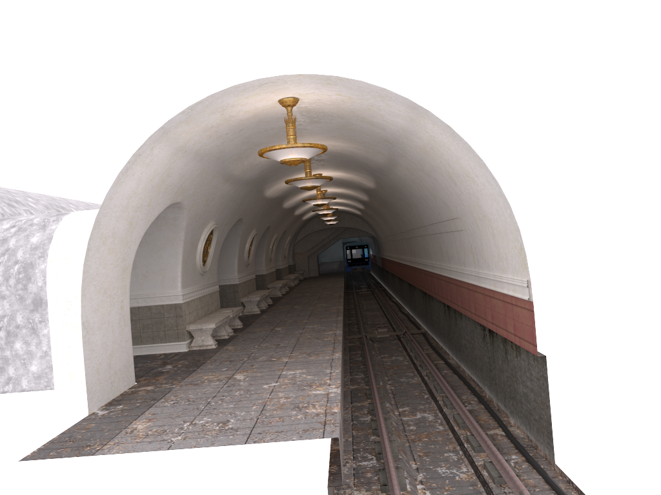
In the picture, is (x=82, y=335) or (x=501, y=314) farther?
(x=501, y=314)

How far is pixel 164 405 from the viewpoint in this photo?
7.32m

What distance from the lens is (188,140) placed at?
8197 millimetres

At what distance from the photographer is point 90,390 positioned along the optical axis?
23.8 ft

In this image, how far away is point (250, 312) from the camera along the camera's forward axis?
17.6 m

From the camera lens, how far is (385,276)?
116 feet

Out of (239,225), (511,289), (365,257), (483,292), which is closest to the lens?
(511,289)

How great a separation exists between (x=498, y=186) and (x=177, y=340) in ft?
23.8

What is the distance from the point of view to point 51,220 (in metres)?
9.53

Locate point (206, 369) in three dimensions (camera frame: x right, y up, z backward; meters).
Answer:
(-2.03, -2.01, -9.41)

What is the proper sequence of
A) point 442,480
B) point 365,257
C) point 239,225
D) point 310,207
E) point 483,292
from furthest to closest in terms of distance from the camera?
point 365,257 → point 310,207 → point 239,225 → point 483,292 → point 442,480

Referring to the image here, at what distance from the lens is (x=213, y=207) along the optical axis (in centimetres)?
1245

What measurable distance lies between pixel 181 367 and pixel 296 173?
7311 mm

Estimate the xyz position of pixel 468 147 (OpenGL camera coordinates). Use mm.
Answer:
(1723, 1241, -7124)

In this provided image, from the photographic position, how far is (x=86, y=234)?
9.14 meters

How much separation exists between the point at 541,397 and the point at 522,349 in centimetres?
81

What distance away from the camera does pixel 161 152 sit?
782cm

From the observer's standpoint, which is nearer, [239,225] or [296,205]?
[239,225]

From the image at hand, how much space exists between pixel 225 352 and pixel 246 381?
8.88 ft

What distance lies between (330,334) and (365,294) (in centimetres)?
2254

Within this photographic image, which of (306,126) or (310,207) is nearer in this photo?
(306,126)

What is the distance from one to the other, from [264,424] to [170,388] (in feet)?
8.63

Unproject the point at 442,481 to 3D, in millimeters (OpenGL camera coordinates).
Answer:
(1376, -2874, -7031)
